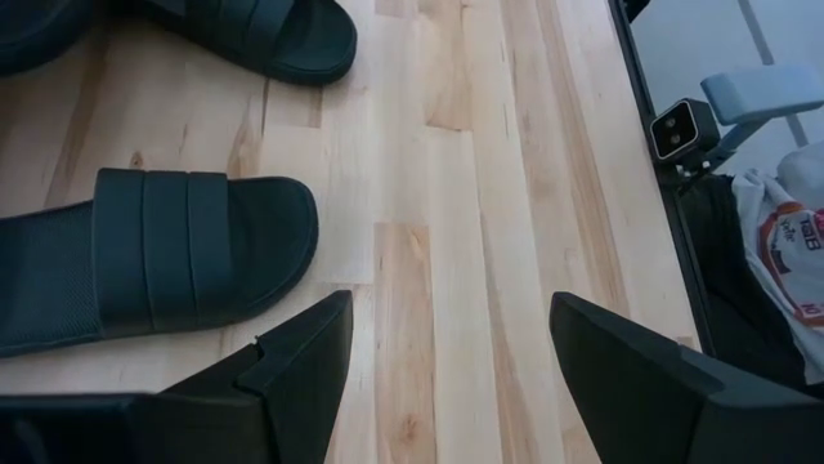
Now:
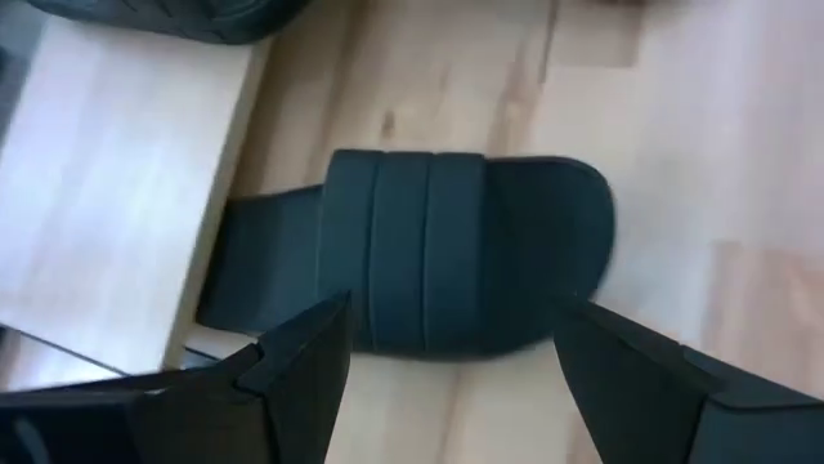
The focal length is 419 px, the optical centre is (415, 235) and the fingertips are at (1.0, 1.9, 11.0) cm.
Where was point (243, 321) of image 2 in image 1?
out of view
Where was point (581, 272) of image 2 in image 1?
[299, 244]
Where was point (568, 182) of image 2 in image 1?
[286, 191]
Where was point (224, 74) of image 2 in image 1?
out of view
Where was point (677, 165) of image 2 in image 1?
[351, 182]
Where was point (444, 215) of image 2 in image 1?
[203, 213]
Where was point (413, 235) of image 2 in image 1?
[180, 228]
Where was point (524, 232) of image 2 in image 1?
[260, 224]
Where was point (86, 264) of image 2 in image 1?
out of view
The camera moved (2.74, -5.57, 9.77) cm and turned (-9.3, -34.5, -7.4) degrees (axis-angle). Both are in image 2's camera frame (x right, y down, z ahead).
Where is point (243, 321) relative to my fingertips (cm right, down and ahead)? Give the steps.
Match in image 1: out of view, so can't triangulate
Estimated depth: about 22.6 cm
Right of the camera = (x - centre x) * depth / focal length = (243 - 415) * 22.6 / 419 = -9.3 cm
Down from the camera = (y - centre y) * depth / focal length = (321 - 235) * 22.6 / 419 = 4.6 cm
From the fingertips = (right, down, depth) - fingertips = (-9.3, 4.6, 22.6) - (1.0, 1.9, 11.0) = (-10.3, 2.7, 11.6) cm
Between the fingers? no
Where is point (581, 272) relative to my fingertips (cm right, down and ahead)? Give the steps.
Match in image 1: (299, 244)
Lens distortion: small
With the camera's turn undone = (299, 244) rotated by (9.3, 34.5, 7.4) degrees = (564, 175)
Shift in y = 175 - 272 = -97 px
Pixels from centre = 175 - 235 = -60 px
Depth = (focal length * move down - pixels from centre * move ahead) / shift = (419 * (-5.57) - (-60) * 9.77) / (-97) = (-2333.83 - (-586.2)) / (-97) = -1747.63 / (-97) = 18.0 cm
Right of the camera = (x - centre x) * depth / focal length = (581 - 415) * 18.0 / 419 = 7.1 cm
Down from the camera = (y - centre y) * depth / focal length = (272 - 235) * 18.0 / 419 = 1.6 cm
From the fingertips = (right, down, depth) - fingertips = (7.1, 1.6, 18.0) - (1.0, 1.9, 11.0) = (6.1, -0.3, 7.0) cm
Between the fingers? no
